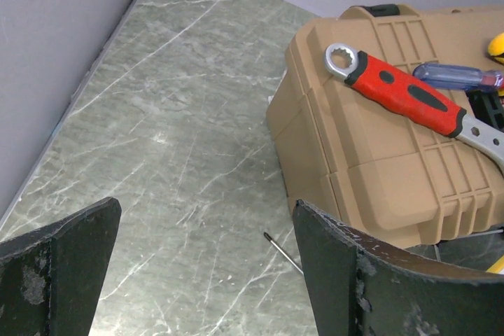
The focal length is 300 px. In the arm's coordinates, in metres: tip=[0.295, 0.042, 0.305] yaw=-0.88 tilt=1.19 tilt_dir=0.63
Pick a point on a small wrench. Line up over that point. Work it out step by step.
Small wrench: pixel (404, 94)
Where the gripper would land: (179, 241)
Gap right in the picture ≈ 0.174 m
Gap up in the picture ≈ 0.110 m
Picture right, in the arm's axes = (cos(yaw), sin(yaw)) = (cos(-0.88), sin(-0.88)) = (0.637, -0.771)
Picture up, in the arm's axes = (-sin(yaw), cos(yaw)) = (0.771, 0.637)
Move = gap right × picture right + gap up × picture up = 0.174 × (0.637, -0.771) + 0.110 × (0.771, 0.637) = (0.196, -0.064) m
New position = tip + move = (0.295, 0.042) + (0.196, -0.064) = (0.491, -0.022) m
Distance to move = √(0.196² + (-0.064)²) = 0.206 m
Lined up before moving (within 0.02 m)? 0.206 ≥ 0.02, so no
